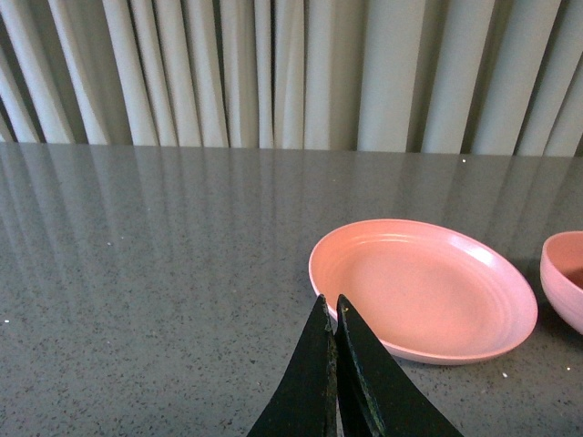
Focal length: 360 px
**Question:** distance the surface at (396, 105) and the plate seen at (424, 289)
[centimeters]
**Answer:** 44.1 centimeters

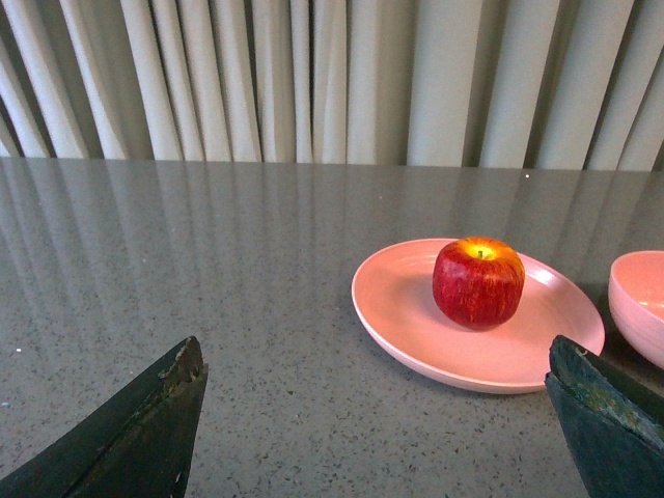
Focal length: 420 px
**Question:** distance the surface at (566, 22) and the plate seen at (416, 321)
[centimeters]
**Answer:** 57.1 centimeters

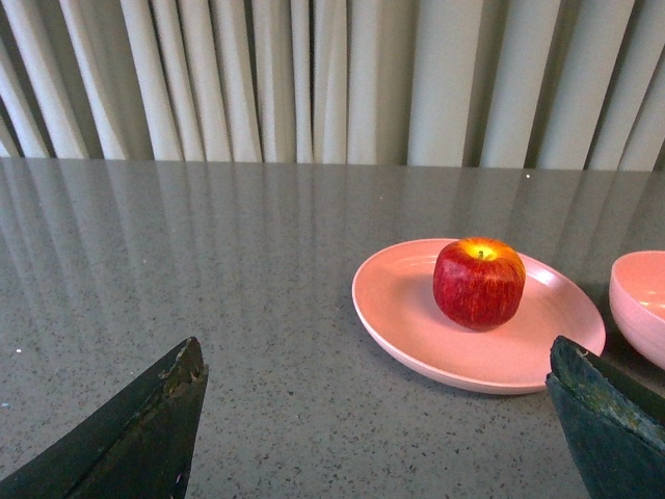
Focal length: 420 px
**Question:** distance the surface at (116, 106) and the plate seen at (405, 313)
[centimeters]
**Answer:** 65.1 centimeters

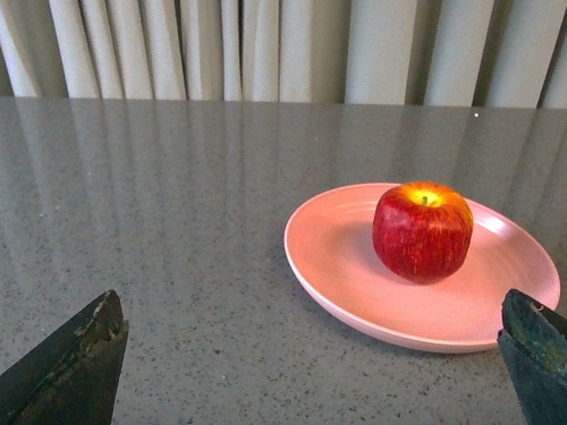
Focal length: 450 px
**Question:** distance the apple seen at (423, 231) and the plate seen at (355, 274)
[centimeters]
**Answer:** 6.9 centimeters

